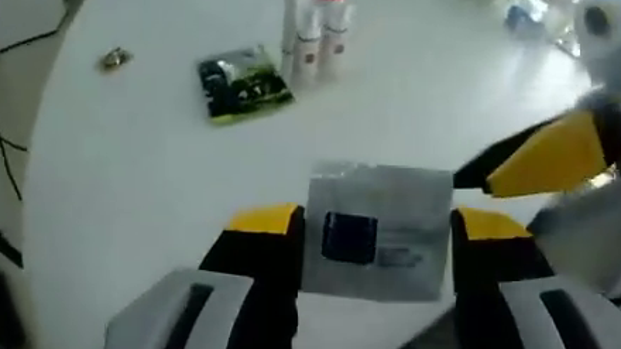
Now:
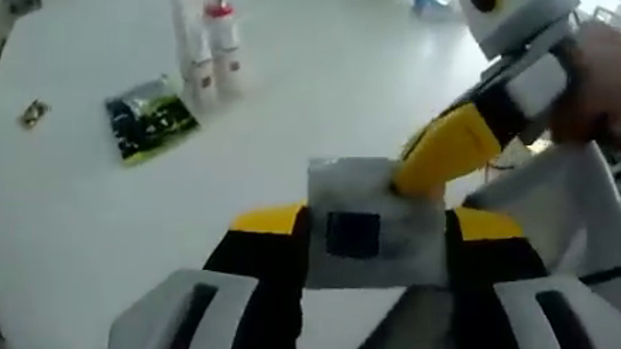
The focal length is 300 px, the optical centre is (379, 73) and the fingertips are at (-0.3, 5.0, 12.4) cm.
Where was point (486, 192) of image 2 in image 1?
[559, 210]
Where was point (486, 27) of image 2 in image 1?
[596, 51]
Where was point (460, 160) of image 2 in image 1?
[566, 173]
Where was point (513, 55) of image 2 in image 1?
[620, 84]
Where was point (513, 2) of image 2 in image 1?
out of view
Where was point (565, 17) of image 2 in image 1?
out of view
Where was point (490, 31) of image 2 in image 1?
[600, 56]
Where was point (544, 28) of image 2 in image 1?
out of view
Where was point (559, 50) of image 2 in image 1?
out of view
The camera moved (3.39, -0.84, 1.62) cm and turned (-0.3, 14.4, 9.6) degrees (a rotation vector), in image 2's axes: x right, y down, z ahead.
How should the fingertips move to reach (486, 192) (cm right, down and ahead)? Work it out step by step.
In image 1: (559, 210)
Lens distortion: too large to triangulate
Estimated depth ~ 32.8 cm
Right of the camera ~ 13.1 cm
Down from the camera ~ 14.6 cm
From the fingertips = (right, down, depth) - fingertips = (13.1, 14.6, 32.8) - (-0.3, 5.0, 12.4) = (13.4, 9.6, 20.4) cm
If I closed now, would that point be between the fingertips? no
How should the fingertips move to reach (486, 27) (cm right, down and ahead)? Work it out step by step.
In image 1: (596, 51)
Lens distortion: too large to triangulate
Estimated depth ~ 19.4 cm
Right of the camera ~ 7.3 cm
Down from the camera ~ -3.1 cm
From the fingertips = (right, down, depth) - fingertips = (7.3, -3.1, 19.4) - (-0.3, 5.0, 12.4) = (7.6, -8.1, 7.0) cm
If I closed now, would that point be between the fingertips? no
